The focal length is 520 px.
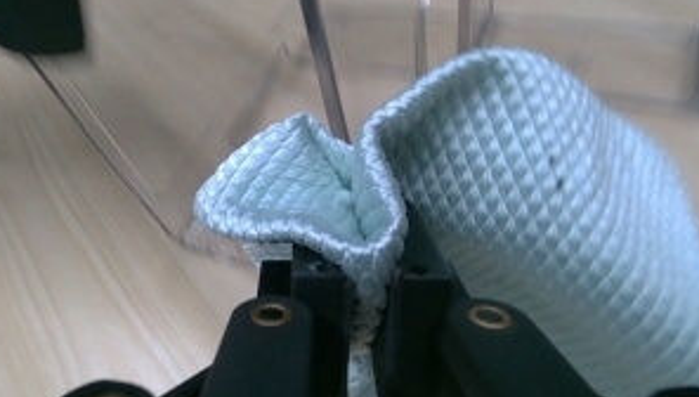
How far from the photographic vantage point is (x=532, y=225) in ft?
0.333

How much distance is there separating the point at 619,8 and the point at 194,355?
0.218 meters

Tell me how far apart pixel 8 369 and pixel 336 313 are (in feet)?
0.504

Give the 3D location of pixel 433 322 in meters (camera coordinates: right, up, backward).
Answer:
(0.012, -0.018, -0.075)

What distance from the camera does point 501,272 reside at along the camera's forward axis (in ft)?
0.362

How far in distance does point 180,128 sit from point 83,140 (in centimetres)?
4.9

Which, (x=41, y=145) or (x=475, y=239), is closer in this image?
(x=475, y=239)

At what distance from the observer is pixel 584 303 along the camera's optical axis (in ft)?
0.341

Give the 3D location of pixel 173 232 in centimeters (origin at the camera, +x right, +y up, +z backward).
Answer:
(-6.8, -1.3, -19.1)

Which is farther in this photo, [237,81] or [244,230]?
[237,81]

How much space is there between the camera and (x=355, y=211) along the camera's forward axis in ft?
0.317

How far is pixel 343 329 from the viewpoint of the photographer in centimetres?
7.7

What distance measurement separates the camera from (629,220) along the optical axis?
0.104 meters

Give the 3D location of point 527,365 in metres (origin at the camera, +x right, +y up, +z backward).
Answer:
(0.020, -0.019, -0.060)

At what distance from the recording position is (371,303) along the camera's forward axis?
0.085 metres

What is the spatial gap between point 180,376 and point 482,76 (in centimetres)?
12.7

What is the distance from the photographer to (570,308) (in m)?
0.106

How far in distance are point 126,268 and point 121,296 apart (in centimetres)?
1.2

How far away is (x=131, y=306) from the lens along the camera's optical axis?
0.575 feet

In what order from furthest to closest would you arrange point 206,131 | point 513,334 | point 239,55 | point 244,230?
1. point 239,55
2. point 206,131
3. point 244,230
4. point 513,334

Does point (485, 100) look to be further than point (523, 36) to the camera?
No

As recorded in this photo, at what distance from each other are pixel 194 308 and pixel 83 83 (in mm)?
154

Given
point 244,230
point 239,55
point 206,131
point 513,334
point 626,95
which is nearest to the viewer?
point 513,334
